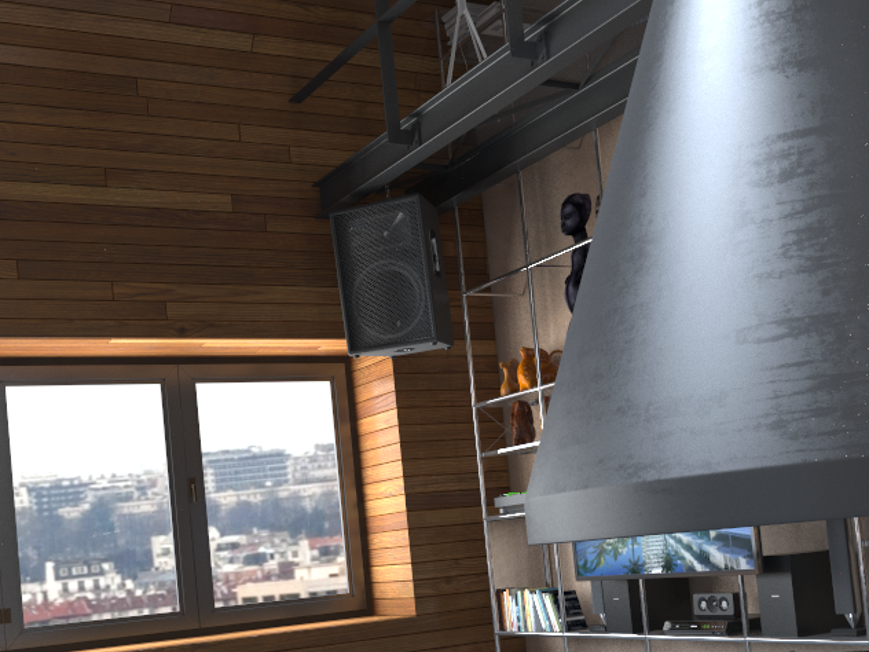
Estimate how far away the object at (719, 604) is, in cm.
492.6
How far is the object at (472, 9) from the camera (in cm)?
619.7
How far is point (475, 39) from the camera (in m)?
6.19
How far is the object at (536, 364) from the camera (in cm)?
585.3
